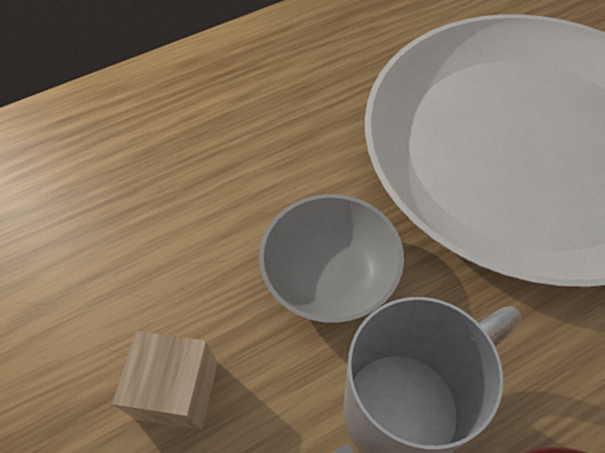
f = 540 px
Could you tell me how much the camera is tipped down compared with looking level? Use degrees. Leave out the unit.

59

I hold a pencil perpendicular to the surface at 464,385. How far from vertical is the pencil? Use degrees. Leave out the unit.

89

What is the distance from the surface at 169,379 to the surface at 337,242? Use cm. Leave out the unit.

15.0

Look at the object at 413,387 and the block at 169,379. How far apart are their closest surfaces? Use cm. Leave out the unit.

8.3

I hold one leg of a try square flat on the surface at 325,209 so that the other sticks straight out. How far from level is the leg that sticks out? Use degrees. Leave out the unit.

28

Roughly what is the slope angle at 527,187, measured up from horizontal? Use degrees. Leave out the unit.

0

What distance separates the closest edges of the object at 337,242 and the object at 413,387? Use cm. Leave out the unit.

2.0

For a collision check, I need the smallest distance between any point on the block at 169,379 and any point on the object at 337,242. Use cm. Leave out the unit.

5.0

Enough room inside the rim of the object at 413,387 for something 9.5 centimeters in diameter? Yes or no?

no

